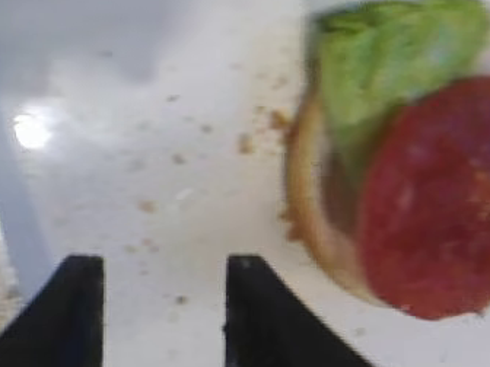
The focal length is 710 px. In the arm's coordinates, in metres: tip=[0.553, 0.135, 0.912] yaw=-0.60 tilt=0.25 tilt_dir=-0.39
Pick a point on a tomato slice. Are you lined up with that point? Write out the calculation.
Tomato slice: at (468, 187)
Spot straight below the gripper: (90, 154)
Error right in the image ≈ 0.095 m
Error up in the image ≈ -0.006 m
Image right, in the arm's axes = (cos(yaw), sin(yaw)) = (cos(-0.60), sin(-0.60)) = (0.825, -0.565)
Image up, in the arm's axes = (-sin(yaw), cos(yaw)) = (0.565, 0.825)
Move = error right * image right + error up * image up = 0.095 * (0.825, -0.565) + (-0.006) * (0.565, 0.825) = (0.075, -0.059) m
Target = tip + move = (0.553, 0.135) + (0.075, -0.059) = (0.628, 0.076) m
Length of the move = sqrt(0.075^2 + (-0.059)^2) = 0.095 m
Lined up (within 0.02 m)? 0.095 >= 0.02, so no
